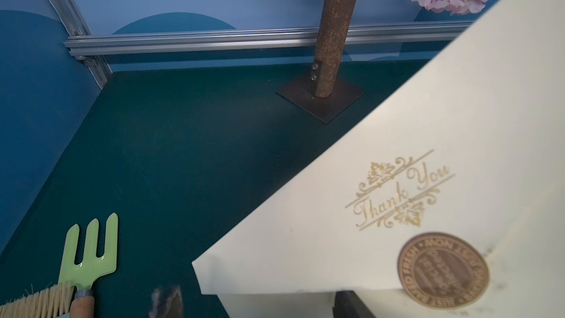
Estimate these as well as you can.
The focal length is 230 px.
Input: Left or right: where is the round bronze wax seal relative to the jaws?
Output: Right
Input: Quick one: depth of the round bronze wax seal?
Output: 7.4 cm
